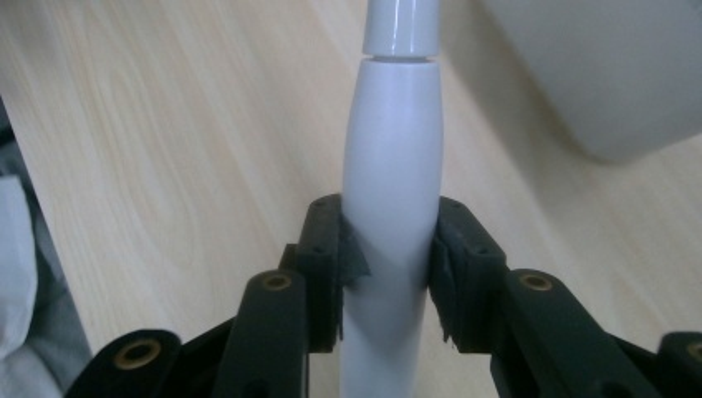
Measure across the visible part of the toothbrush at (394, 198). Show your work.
Actual size: about 2.3 cm
Edge pixels: (343, 196), (438, 201)
Size in pixels = sqrt((438 - 343)^2 + (201 - 196)^2) = 95 px
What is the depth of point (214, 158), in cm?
20.3
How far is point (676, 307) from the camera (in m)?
0.177
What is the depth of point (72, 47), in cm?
22.0
